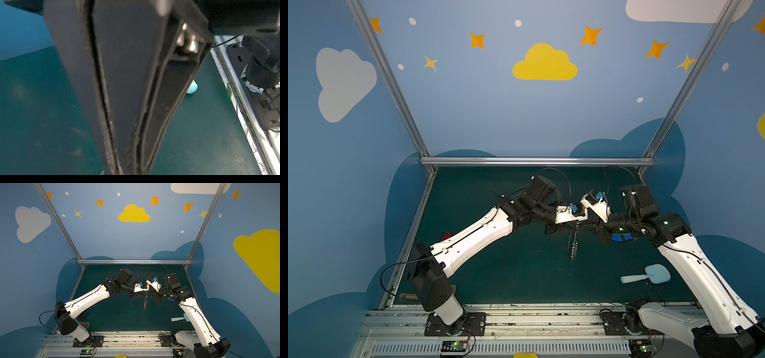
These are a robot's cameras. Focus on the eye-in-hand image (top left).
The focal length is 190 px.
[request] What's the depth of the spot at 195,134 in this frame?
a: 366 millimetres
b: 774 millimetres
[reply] a
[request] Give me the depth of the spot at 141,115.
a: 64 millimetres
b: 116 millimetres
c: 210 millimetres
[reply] a
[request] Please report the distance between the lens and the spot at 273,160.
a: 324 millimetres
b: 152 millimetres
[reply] a
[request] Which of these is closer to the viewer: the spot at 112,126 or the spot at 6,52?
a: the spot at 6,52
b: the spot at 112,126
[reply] b
